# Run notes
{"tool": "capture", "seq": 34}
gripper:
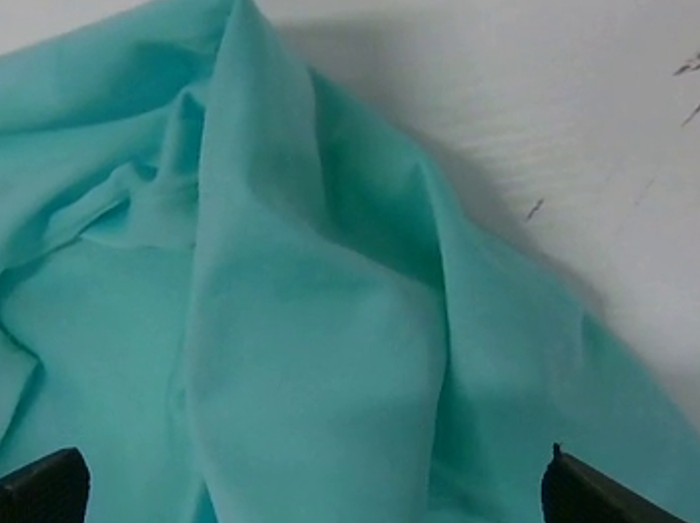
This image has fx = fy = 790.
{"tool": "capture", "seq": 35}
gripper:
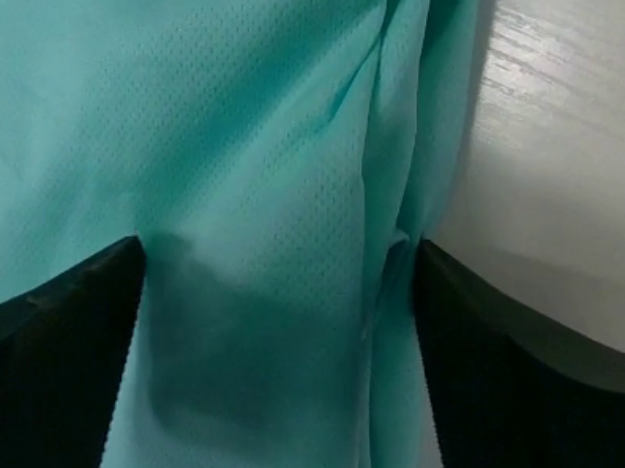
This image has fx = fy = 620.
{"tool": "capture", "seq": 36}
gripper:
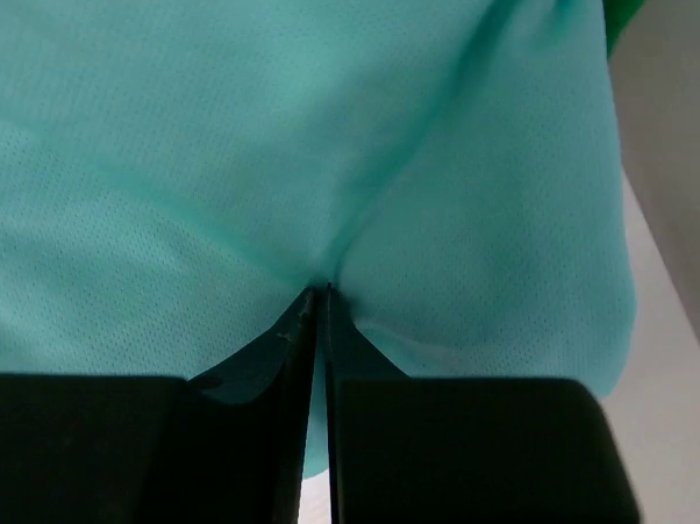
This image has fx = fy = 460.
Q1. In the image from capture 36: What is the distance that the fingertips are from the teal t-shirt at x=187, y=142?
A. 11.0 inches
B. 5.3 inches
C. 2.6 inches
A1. C. 2.6 inches

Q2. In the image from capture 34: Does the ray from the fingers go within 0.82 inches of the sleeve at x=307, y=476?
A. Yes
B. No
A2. B. No

